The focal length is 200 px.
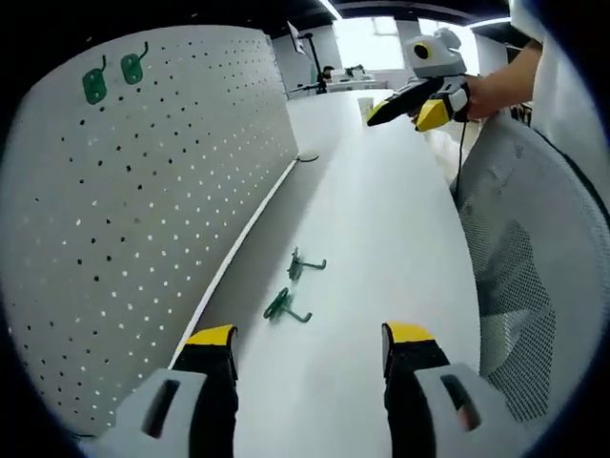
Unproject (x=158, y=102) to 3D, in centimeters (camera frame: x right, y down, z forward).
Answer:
(-17.3, -15.1, 14.7)

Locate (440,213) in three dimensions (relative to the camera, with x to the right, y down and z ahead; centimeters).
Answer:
(21.2, -3.1, 27.0)

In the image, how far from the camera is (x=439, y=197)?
0.294 metres

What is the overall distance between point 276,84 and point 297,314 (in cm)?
47.1

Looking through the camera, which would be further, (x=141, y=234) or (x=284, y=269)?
(x=284, y=269)

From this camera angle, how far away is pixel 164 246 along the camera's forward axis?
0.192 meters

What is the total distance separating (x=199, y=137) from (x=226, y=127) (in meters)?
0.059

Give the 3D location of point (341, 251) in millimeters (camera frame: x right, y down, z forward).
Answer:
(46, 25, 268)

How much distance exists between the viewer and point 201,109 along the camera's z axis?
0.695 feet

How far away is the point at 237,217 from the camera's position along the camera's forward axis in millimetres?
317

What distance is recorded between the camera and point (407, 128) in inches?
21.81

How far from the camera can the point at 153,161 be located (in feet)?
0.543

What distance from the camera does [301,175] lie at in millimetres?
447

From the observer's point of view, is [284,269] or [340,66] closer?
[284,269]

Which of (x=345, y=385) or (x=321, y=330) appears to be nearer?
(x=345, y=385)

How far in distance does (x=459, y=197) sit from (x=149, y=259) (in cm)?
46.8

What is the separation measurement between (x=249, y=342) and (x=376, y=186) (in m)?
0.326

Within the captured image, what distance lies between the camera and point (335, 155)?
48.6 cm

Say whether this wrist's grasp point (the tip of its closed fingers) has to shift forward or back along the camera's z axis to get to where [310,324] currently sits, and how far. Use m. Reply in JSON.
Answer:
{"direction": "forward", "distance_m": 0.081}

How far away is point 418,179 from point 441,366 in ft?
1.208

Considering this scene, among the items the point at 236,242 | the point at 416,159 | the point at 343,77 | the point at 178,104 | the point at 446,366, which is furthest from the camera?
the point at 343,77

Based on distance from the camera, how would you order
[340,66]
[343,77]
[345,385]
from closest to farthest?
[345,385], [343,77], [340,66]

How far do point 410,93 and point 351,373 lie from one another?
34.2 cm

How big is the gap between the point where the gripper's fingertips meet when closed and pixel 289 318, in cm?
10.5

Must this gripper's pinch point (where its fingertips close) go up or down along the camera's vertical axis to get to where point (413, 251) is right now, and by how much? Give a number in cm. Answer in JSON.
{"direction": "up", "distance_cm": 2.6}

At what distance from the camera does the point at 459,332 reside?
0.485 feet

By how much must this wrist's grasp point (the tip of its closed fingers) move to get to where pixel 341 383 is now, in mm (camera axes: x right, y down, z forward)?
(35, 93, 28)
